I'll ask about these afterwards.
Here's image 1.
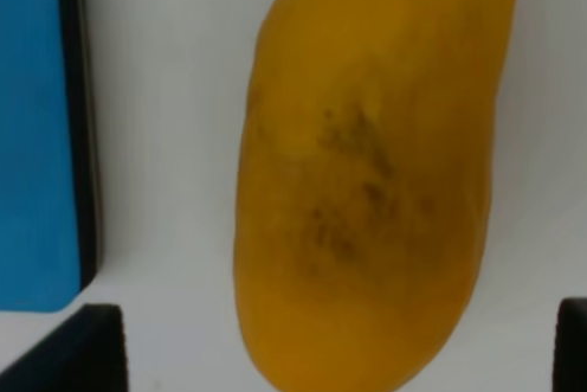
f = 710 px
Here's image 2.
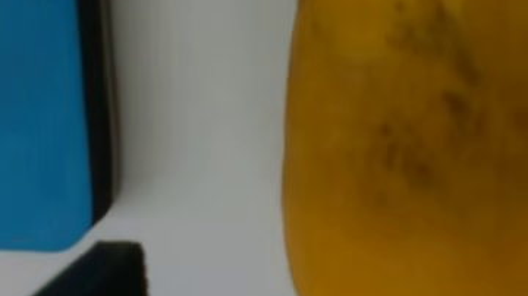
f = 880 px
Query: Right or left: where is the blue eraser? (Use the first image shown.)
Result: Left.
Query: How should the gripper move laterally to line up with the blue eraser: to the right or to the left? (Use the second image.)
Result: Left.
